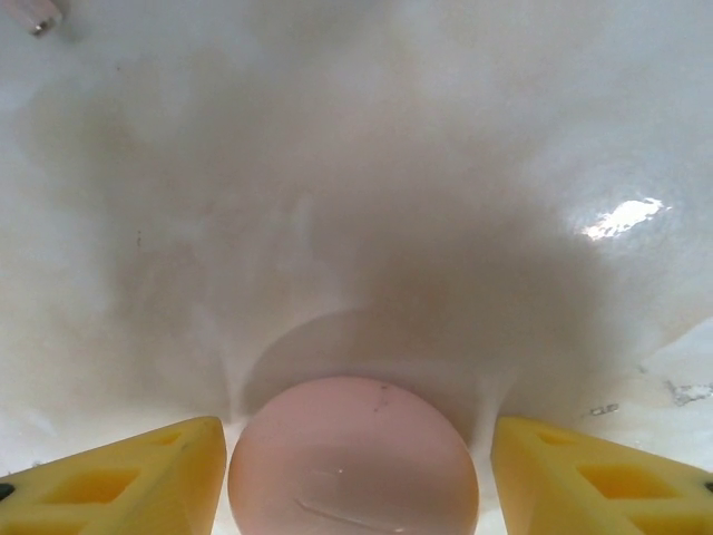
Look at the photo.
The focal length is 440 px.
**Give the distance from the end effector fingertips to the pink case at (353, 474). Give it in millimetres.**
14

